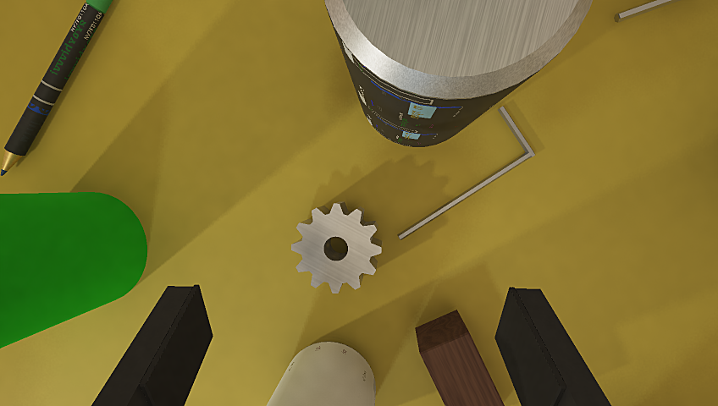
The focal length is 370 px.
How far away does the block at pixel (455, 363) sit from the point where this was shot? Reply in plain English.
17.7 cm, roughly.
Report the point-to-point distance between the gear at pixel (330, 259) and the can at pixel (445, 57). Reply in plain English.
The distance is about 12.9 cm.
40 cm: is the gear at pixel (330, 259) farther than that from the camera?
no
